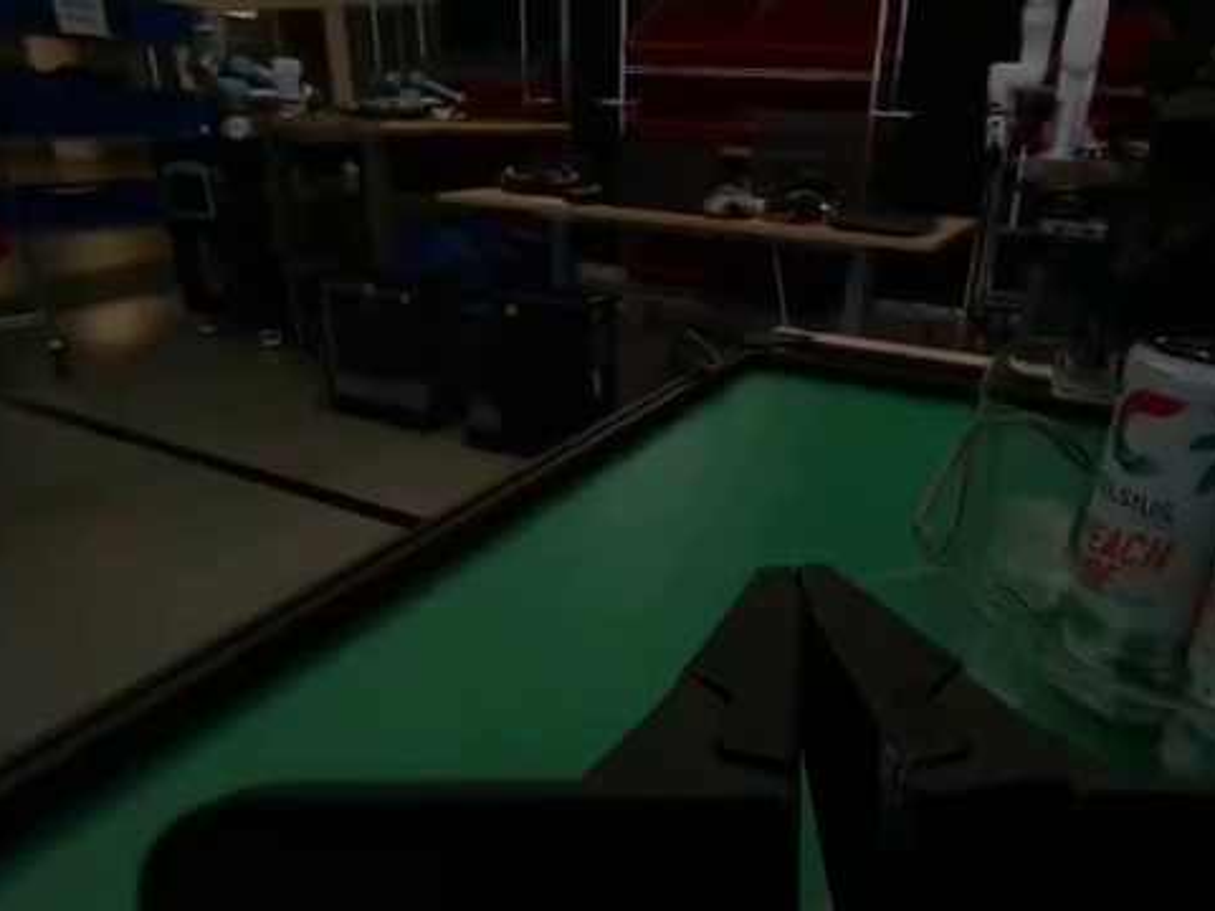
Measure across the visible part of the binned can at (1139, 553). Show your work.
True span ~ 13.7 cm
Opposite edges: (1098, 670), (1214, 343)
Span in the image = sqrt((1214 - 1098)**2 + (670 - 343)**2) = 347 px
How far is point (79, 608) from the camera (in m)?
1.826
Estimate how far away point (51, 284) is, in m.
3.641
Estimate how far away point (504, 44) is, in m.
4.295
